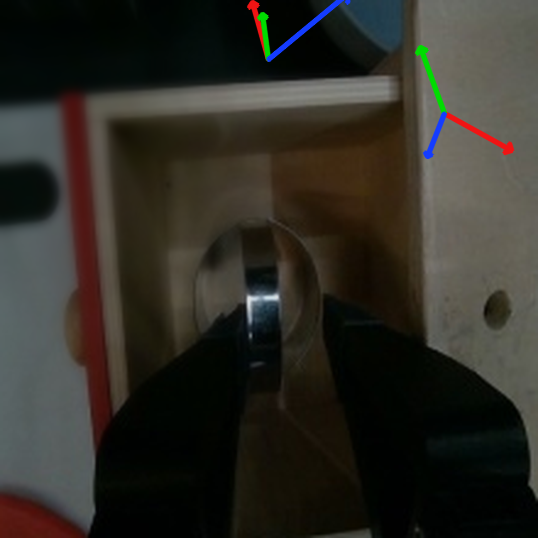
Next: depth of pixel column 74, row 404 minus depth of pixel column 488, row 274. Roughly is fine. 8 cm
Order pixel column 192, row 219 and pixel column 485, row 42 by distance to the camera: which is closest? pixel column 485, row 42
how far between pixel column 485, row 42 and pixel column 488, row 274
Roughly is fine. 5 cm
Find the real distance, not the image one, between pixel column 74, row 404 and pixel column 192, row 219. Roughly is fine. 10 cm
